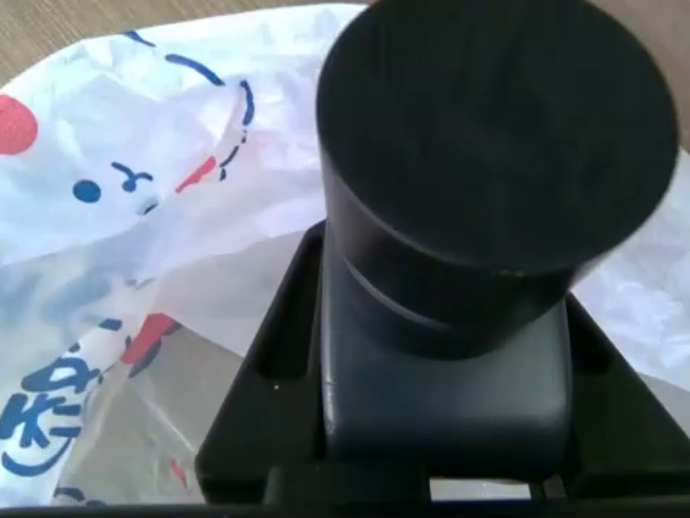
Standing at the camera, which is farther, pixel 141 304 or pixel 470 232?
pixel 141 304

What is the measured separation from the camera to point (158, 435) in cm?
17.5

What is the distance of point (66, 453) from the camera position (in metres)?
0.16

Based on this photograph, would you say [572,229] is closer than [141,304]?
Yes

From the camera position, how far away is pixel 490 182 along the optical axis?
0.04m

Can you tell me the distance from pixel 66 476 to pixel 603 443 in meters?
0.17

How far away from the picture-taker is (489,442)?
0.07 metres

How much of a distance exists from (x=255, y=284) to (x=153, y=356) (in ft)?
0.15

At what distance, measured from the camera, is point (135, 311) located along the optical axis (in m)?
0.17

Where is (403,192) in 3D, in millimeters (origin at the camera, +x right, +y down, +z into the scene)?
(6, -6, 44)

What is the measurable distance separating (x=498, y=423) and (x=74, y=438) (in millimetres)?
152

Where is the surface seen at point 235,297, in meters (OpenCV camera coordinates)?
(-0.043, 0.015, 0.189)

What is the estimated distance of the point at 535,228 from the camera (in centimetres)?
4.3

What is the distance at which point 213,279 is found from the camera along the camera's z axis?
187 mm

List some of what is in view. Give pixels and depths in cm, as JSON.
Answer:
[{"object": "round black cap", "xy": [495, 137], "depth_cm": 4.4}]

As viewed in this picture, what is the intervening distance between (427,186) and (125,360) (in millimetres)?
167

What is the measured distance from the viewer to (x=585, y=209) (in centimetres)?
4.3

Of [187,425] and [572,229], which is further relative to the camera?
[187,425]
